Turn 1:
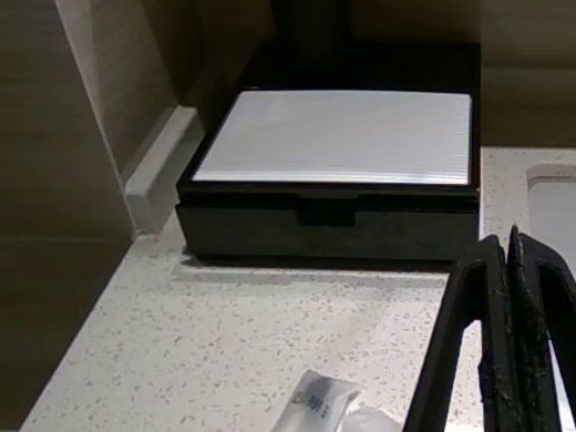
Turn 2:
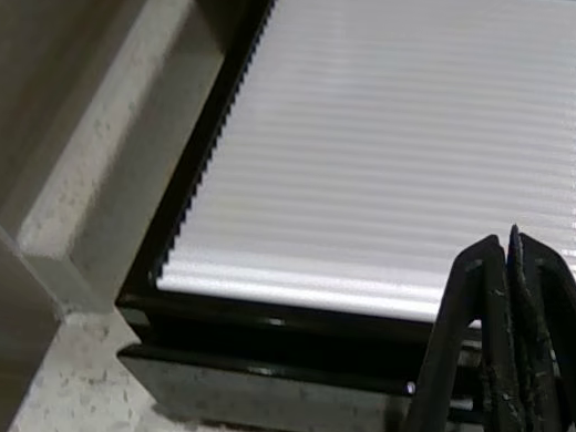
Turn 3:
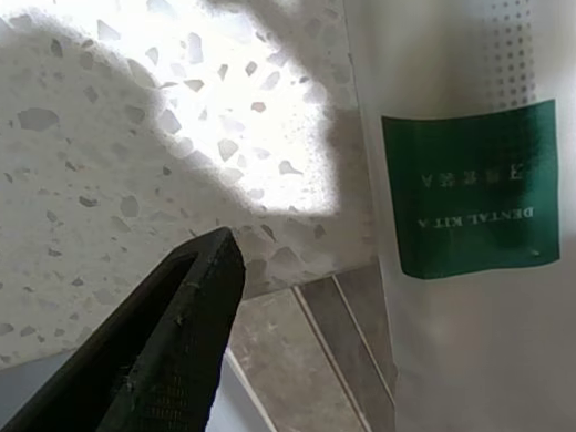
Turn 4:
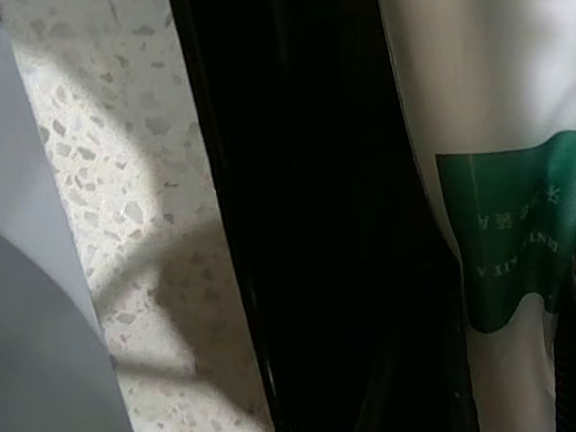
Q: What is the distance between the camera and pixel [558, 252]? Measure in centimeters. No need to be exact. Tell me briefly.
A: 11 centimetres.
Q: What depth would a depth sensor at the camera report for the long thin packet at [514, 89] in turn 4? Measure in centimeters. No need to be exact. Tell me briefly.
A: It's 10 centimetres away.
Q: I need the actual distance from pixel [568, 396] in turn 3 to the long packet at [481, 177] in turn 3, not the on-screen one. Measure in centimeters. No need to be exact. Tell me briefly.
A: Estimated: 5 centimetres.
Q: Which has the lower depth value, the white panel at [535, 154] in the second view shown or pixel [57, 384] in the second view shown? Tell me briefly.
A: That would be the white panel at [535, 154] in the second view shown.
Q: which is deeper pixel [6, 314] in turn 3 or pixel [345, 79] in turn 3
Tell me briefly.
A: Looks like pixel [6, 314] in turn 3.
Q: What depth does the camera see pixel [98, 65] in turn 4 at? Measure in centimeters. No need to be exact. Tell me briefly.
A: The depth is 19 centimetres.
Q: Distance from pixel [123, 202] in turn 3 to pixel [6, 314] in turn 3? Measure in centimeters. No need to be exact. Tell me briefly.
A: Close to 4 centimetres.
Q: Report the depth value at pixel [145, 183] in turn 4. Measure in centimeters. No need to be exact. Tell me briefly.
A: Close to 19 centimetres.
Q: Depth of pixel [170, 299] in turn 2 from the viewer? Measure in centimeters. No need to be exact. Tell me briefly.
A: Estimated at 21 centimetres.
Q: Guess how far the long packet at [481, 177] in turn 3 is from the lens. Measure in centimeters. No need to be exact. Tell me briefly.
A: Depth: 11 centimetres.
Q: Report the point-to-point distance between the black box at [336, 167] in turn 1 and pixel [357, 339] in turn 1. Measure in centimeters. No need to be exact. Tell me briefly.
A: Somewhere around 13 centimetres.
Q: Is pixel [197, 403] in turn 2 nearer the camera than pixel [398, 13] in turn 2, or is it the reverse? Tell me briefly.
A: Pixel [197, 403] in turn 2, by the look of it.
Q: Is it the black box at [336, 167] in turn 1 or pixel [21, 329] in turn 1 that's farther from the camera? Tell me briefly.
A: That would be pixel [21, 329] in turn 1.
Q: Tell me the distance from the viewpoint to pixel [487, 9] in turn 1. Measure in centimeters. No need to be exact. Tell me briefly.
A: Roughly 68 centimetres.
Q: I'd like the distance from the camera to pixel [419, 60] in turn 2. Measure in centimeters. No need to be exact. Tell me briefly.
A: Its depth is about 25 centimetres.
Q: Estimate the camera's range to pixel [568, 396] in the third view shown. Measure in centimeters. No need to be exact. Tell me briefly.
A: 13 centimetres from the camera.
